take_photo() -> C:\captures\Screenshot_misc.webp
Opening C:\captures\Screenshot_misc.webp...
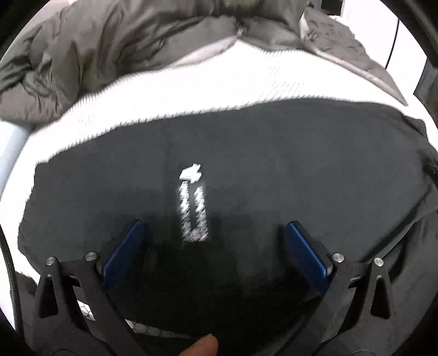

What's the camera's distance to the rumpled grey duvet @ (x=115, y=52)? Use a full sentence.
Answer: The rumpled grey duvet @ (x=115, y=52) sits 264 mm from the camera.
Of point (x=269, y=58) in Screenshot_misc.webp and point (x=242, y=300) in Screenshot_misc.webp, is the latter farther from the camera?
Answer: Nope
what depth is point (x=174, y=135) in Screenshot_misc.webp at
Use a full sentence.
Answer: Along the camera's viewing axis, point (x=174, y=135) in Screenshot_misc.webp is 182 mm out.
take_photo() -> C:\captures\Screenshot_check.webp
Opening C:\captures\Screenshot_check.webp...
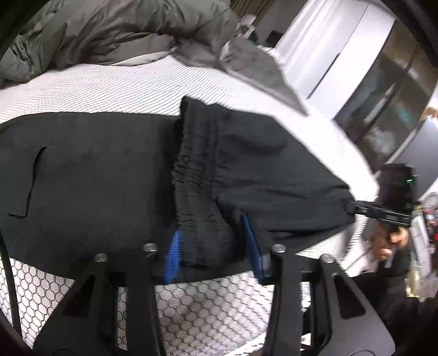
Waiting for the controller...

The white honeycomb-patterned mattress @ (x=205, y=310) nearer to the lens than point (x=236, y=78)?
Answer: Yep
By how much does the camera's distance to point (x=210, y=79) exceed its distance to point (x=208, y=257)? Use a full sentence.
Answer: Relative to the camera, point (x=210, y=79) is deeper than point (x=208, y=257) by 442 mm.
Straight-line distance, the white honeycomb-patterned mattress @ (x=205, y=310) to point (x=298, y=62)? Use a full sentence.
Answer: The direct distance between the white honeycomb-patterned mattress @ (x=205, y=310) and point (x=298, y=62) works out to 2799 mm.
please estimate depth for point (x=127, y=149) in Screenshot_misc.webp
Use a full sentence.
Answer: The estimated depth of point (x=127, y=149) in Screenshot_misc.webp from the camera is 174 mm.
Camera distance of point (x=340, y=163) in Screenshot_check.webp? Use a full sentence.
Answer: The estimated depth of point (x=340, y=163) in Screenshot_check.webp from the camera is 563 mm.
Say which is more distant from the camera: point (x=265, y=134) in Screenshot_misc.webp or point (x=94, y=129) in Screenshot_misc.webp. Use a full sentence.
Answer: Of the pair point (x=265, y=134) in Screenshot_misc.webp and point (x=94, y=129) in Screenshot_misc.webp, the one farther out is point (x=94, y=129) in Screenshot_misc.webp.
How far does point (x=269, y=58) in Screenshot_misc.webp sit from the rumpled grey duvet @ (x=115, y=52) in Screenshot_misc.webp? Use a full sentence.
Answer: Point (x=269, y=58) in Screenshot_misc.webp lies at a distance from the rumpled grey duvet @ (x=115, y=52) in Screenshot_misc.webp of about 376 mm.
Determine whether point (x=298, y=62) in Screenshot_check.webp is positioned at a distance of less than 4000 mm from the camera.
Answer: Yep
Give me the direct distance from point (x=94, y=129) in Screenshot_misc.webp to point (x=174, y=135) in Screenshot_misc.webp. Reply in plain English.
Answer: Straight-line distance, point (x=94, y=129) in Screenshot_misc.webp to point (x=174, y=135) in Screenshot_misc.webp: 176 mm.
